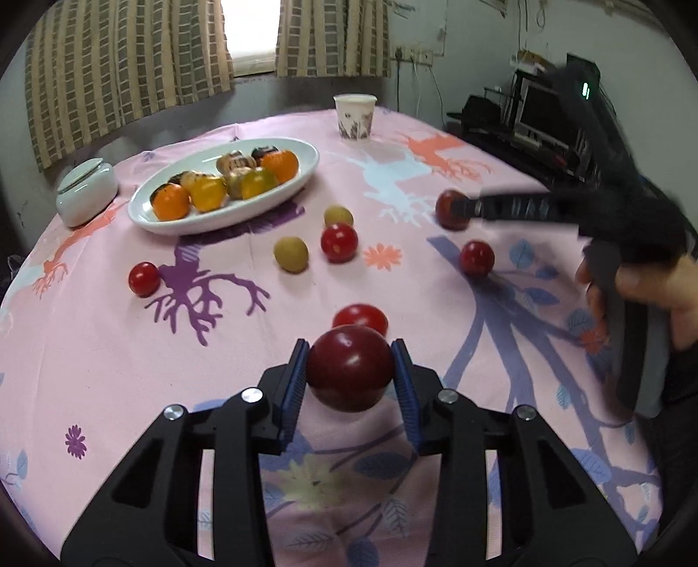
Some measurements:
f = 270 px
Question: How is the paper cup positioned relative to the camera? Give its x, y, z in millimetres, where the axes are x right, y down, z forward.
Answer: [10, -270, 373]

